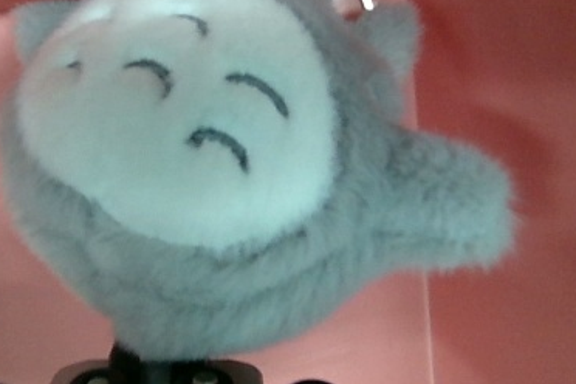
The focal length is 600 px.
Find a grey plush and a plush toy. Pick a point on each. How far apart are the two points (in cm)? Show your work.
Grey plush: at (415, 198), depth ≈ 11.0 cm
Plush toy: at (217, 174), depth ≈ 10.3 cm
Offset in the image plane ≈ 3.7 cm
Depth offset = 11.0 - 10.3 = 0.7 cm
Distance = √(offset in the image plane² + depth offset²) = √(3.7² + 0.7²) = 3.8 cm
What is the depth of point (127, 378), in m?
0.122
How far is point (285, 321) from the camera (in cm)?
10.9
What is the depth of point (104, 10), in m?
0.119
